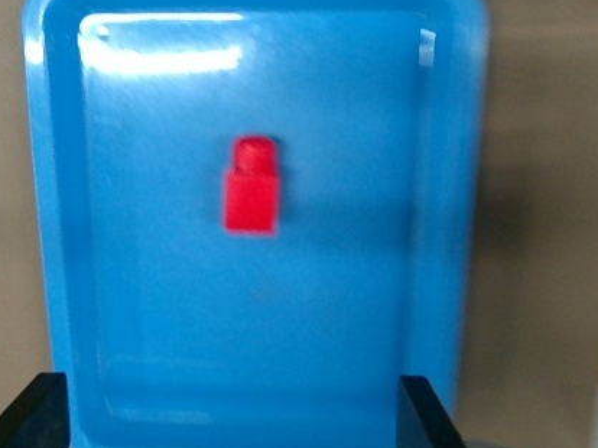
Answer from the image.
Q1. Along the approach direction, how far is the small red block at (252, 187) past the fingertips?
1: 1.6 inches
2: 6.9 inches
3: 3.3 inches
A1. 2: 6.9 inches

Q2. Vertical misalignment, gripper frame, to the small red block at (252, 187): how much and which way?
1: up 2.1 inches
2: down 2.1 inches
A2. 1: up 2.1 inches

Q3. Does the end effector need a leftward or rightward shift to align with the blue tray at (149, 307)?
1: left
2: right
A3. 1: left

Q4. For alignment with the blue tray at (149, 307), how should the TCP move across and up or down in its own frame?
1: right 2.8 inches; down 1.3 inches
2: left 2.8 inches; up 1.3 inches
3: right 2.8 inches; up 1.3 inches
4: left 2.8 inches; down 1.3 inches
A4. 4: left 2.8 inches; down 1.3 inches

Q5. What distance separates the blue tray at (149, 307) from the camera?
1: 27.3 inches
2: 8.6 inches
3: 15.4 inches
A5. 3: 15.4 inches

